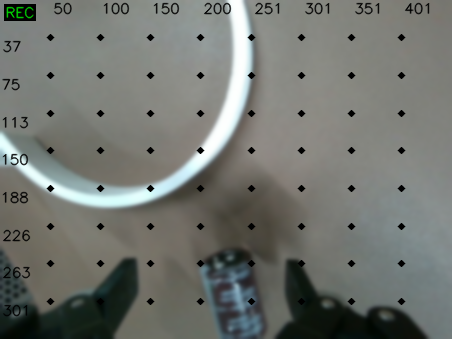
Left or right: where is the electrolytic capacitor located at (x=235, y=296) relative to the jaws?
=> right
